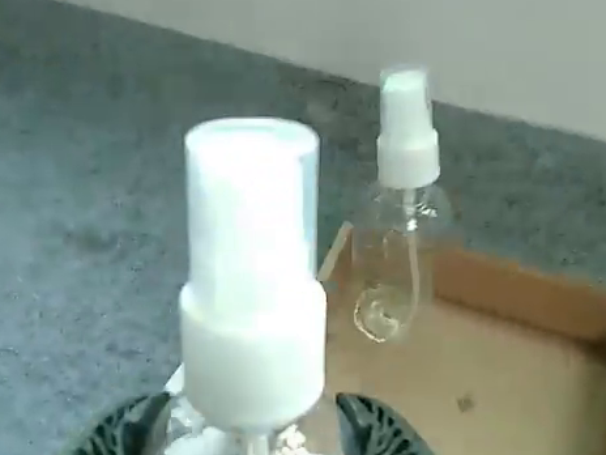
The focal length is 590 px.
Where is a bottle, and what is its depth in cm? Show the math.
Position in the image: (401, 222)
Edges: (365, 199), (451, 216)
Size in pixels = √((451 − 365)² + (216 − 199)²) = 88 px
Physical size ≈ 3.5 cm
Depth = focal length × physical size / size in pixels = 590 × 3.5 / 88 = 23.5 cm
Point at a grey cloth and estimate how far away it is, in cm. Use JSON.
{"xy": [12, 124], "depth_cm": 42.2}
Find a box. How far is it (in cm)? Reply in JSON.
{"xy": [532, 377], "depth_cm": 28.8}
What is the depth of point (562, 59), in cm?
34.4
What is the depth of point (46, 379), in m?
0.31
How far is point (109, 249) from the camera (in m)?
0.35
